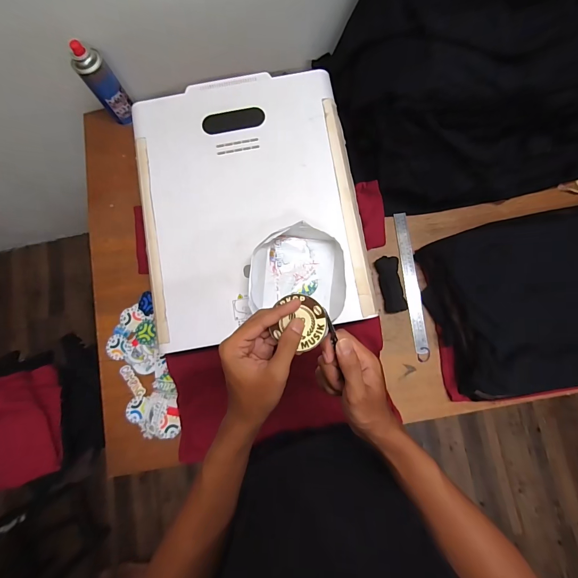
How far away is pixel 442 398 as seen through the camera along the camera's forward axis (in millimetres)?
695

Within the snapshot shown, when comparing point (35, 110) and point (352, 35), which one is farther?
point (35, 110)

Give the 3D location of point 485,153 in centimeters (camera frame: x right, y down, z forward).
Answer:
(37.9, -26.3, 61.7)

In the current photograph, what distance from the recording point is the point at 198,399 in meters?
0.69

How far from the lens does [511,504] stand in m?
1.37

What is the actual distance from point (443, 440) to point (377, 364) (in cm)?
132.7

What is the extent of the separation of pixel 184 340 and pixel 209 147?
14.69 inches

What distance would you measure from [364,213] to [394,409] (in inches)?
17.52

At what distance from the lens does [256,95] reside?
24.94 inches

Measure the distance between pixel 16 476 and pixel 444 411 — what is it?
1.03 metres

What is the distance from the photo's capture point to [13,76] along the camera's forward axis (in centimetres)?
126.6

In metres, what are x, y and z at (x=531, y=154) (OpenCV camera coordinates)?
(0.495, -0.276, 0.652)

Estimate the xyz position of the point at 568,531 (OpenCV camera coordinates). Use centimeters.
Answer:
(118.9, 103.5, 135.9)

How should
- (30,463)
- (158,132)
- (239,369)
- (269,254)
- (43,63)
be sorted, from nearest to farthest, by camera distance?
(239,369), (269,254), (158,132), (30,463), (43,63)

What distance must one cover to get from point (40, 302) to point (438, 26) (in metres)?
1.95

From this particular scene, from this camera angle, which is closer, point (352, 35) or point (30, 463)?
point (352, 35)

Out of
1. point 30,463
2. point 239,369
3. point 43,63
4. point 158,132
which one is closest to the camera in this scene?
point 239,369

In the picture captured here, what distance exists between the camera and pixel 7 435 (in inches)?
31.10

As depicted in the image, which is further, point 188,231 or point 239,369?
point 188,231

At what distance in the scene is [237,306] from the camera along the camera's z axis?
57.6 cm

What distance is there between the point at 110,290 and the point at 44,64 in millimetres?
1248

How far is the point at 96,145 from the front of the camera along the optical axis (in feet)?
2.69

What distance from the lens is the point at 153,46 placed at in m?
0.69
